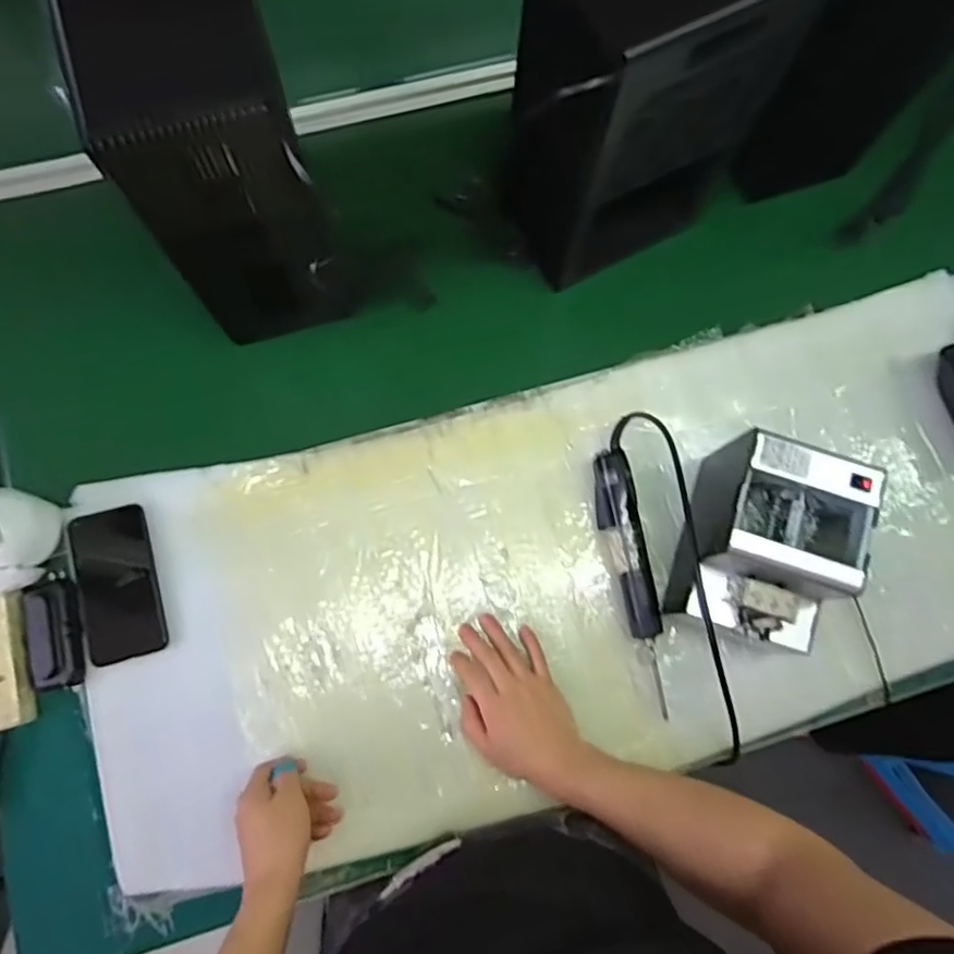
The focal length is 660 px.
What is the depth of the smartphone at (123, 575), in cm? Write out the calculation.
Edge pixels: (103, 511), (130, 658)
Actual size across the view ≈ 15.5 cm
Size in pixels = √((130 − 103)² + (658 − 511)²) = 149 px
Distance from the camera = focal length × actual size / size in pixels = 660 × 15.5 / 149 = 68.7 cm
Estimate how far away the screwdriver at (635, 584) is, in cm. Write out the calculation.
Edge pixels: (609, 448), (664, 718)
Actual size across the view ≈ 29.2 cm
Size in pixels = √((664 − 609)² + (718 − 448)²) = 276 px
Distance from the camera = focal length × actual size / size in pixels = 660 × 29.2 / 276 = 69.8 cm
